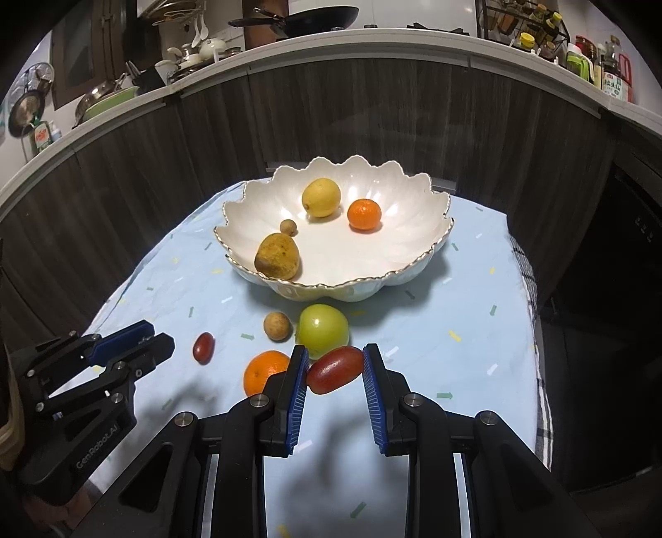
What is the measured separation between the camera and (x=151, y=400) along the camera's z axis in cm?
18.8

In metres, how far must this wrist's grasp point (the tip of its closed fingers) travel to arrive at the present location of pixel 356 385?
0.087

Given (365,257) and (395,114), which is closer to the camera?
(365,257)

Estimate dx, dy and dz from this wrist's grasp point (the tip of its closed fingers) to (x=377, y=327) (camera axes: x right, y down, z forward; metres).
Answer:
(0.039, 0.004, 0.110)

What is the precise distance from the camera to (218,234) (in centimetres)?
25.8

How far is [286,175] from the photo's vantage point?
0.375 metres

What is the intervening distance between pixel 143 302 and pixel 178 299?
0.064m

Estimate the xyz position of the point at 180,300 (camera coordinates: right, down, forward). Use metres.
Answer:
(-0.195, 0.019, 0.280)

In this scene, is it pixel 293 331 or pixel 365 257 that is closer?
pixel 293 331

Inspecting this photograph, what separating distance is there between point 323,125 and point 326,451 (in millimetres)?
695

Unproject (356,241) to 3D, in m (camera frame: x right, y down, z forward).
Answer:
(0.028, -0.057, 0.326)

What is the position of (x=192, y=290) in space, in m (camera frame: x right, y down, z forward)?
(-0.182, 0.007, 0.291)

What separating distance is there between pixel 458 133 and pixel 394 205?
331mm

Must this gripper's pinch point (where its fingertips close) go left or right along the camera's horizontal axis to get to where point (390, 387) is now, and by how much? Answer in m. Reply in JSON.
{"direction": "right", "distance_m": 0.018}

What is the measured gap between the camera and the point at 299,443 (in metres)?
0.168

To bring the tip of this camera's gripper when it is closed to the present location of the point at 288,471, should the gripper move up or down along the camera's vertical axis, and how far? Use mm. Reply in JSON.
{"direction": "down", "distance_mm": 102}

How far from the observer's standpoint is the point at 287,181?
0.377m

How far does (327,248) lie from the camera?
319 millimetres

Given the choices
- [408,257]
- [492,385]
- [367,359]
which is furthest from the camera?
[408,257]

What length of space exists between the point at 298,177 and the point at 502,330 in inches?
14.01

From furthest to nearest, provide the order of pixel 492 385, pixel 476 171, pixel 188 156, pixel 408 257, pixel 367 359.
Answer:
1. pixel 188 156
2. pixel 476 171
3. pixel 408 257
4. pixel 492 385
5. pixel 367 359

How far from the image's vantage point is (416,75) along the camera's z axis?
40.5 centimetres

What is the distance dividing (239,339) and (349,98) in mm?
593

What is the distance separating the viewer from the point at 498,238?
30.3 centimetres

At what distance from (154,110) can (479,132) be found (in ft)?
3.328

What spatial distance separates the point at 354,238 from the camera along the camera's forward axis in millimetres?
329

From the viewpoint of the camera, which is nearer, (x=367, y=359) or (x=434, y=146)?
(x=367, y=359)
